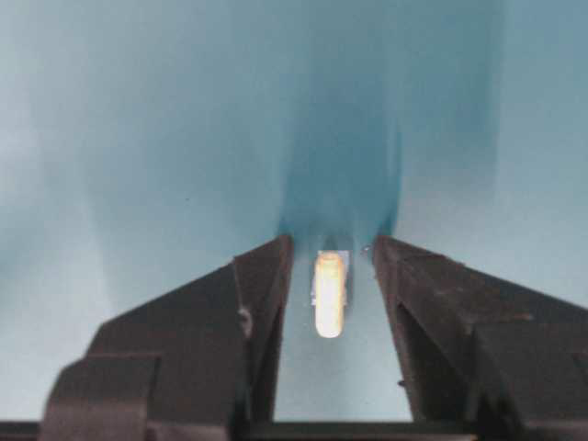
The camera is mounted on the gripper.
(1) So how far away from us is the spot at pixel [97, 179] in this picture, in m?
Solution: 0.154 m
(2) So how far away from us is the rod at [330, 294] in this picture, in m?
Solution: 0.158 m
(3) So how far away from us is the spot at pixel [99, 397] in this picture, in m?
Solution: 0.072 m
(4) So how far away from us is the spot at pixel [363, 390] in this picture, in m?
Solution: 0.177 m
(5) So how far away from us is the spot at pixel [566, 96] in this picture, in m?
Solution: 0.152 m
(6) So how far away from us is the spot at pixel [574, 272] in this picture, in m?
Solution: 0.167 m
